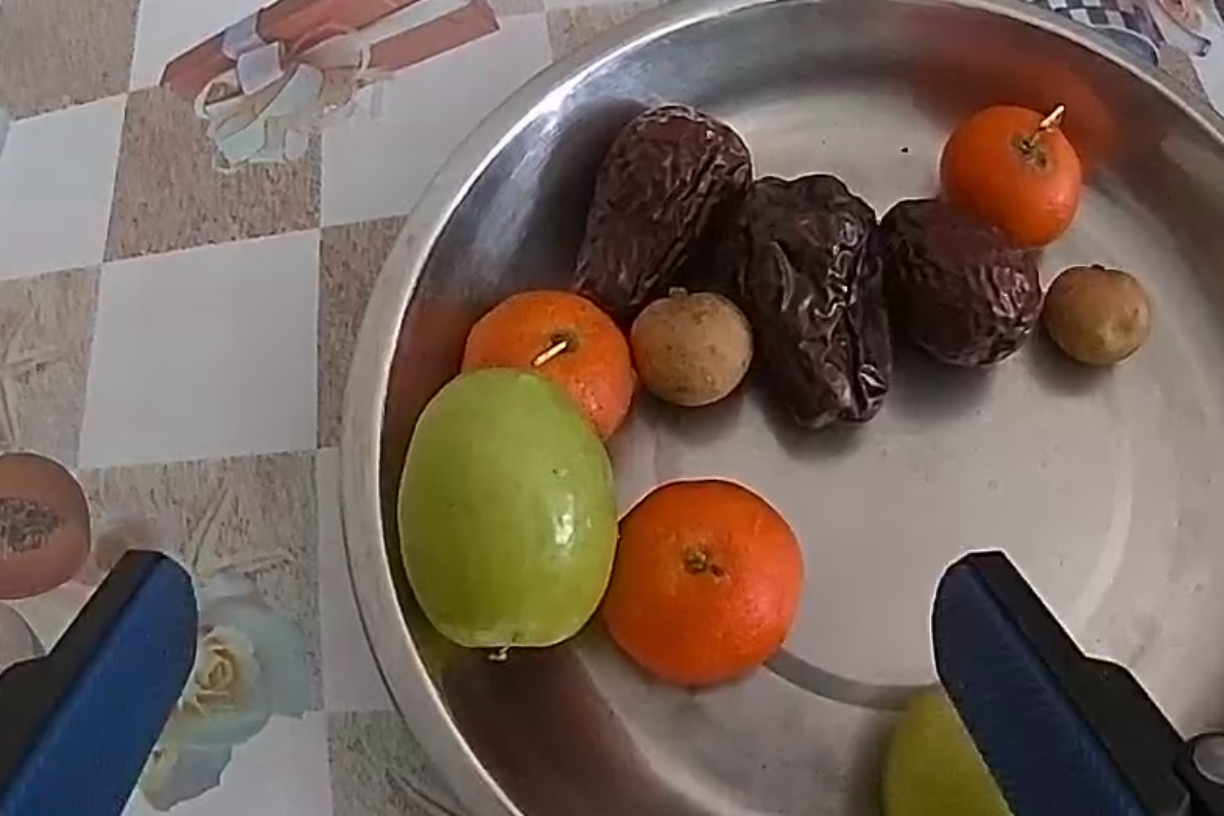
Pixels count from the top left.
Query: how wide the green fruit at column 505, row 488 is?
A) 1.9 cm B) 7.0 cm C) 3.7 cm D) 13.4 cm
Result: C
Query: Give me the depth of the steel bowl at column 1198, row 502.
A) 9.4 cm B) 18.2 cm C) 4.8 cm D) 2.5 cm
Result: B
Query: Can you estimate how far the steel bowl at column 1198, row 502 is from the green fruit at column 505, row 488?
A) 26.1 cm B) 16.0 cm
Result: B
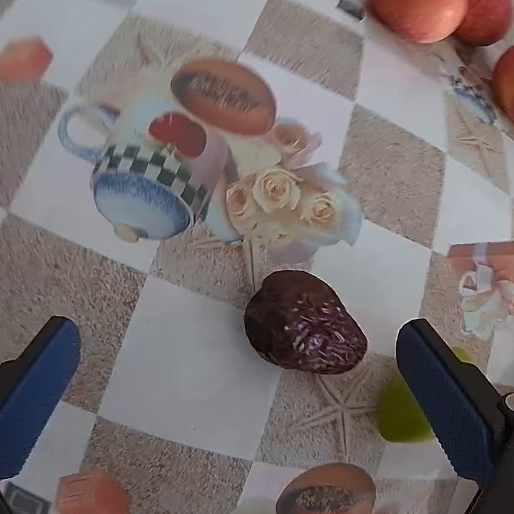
Query: how wide the dark brown wrinkled fruit at column 297, row 324 is?
A) 6.0 cm B) 3.4 cm
Result: B
Query: Give me the depth of the dark brown wrinkled fruit at column 297, row 324.
A) 8.0 cm B) 12.6 cm
Result: B
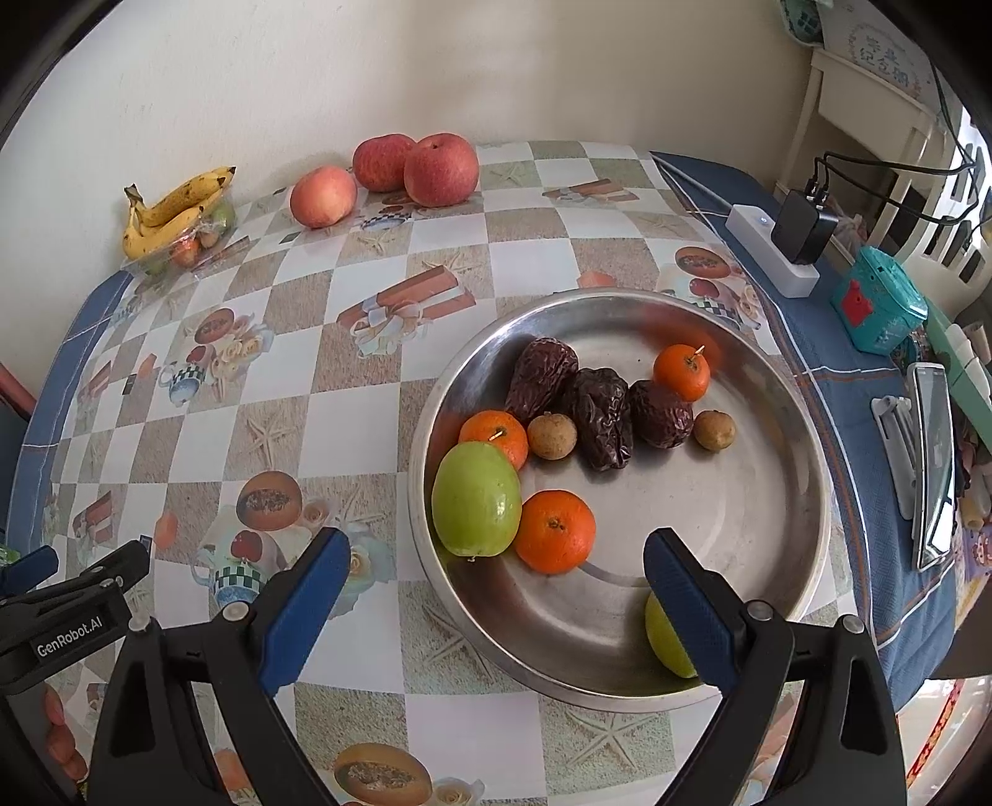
Query: Give me the depth of the steel bowl at column 749, row 508.
A) 8.4 cm B) 3.9 cm C) 18.1 cm D) 38.8 cm
Result: C
